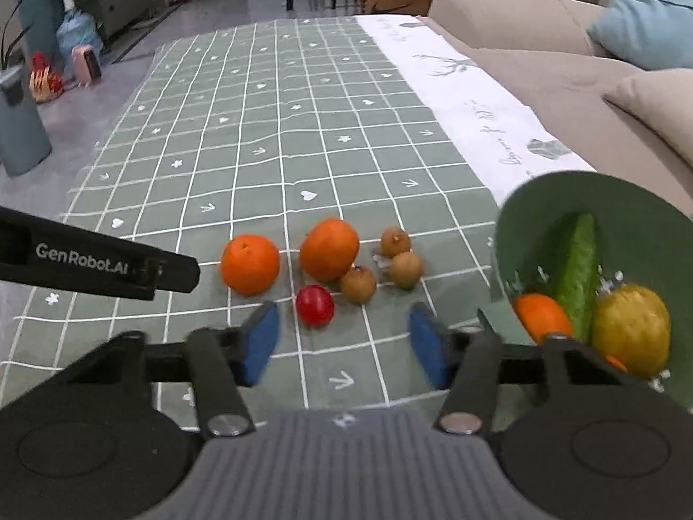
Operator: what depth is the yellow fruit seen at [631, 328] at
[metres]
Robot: 0.190 metres.
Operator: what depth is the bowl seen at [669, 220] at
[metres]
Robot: 0.234 metres.
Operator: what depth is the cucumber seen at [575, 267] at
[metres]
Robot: 0.232 metres.
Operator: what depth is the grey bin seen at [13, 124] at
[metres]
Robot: 1.091 metres.
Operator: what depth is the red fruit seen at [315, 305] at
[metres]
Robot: 0.259 metres.
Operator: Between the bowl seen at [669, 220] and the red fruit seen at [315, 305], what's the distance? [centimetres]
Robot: ~28.0 centimetres
